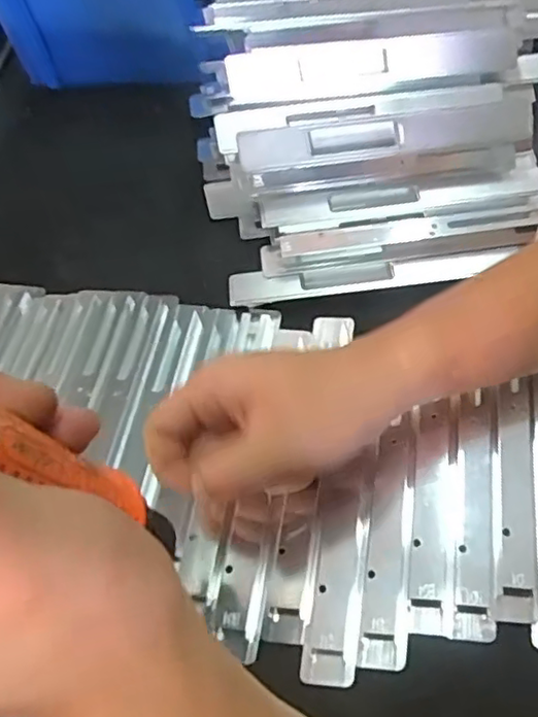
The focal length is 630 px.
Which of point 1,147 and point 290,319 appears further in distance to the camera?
point 1,147

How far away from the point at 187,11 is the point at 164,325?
0.889ft

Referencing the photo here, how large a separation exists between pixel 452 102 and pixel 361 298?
155mm

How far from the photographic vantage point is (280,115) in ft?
1.504

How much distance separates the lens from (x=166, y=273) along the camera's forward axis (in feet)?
1.602

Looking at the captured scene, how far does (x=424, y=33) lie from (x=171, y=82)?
0.830ft

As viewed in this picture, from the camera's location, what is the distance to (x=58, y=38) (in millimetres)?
559

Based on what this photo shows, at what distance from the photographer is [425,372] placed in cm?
31.7

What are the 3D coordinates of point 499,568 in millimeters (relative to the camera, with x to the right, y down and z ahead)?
(125, 114, 324)

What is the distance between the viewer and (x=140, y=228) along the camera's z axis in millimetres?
527

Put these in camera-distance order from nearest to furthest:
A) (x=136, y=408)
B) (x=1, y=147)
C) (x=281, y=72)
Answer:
(x=136, y=408)
(x=281, y=72)
(x=1, y=147)

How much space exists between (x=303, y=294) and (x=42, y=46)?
321mm

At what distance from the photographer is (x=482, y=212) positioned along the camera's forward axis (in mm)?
440

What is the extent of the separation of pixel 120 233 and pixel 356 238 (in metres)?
0.194

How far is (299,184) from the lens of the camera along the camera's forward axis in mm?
462

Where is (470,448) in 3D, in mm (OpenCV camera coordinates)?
(122, 54, 364)

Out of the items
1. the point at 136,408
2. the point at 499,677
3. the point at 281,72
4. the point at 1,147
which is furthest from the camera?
the point at 1,147

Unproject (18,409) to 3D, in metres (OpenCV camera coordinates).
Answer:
(-0.071, 0.015, 0.199)

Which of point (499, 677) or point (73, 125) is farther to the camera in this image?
point (73, 125)

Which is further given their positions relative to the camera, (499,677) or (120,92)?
(120,92)

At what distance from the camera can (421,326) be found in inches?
12.49

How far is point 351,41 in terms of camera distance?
0.441 meters

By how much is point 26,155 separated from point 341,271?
292mm
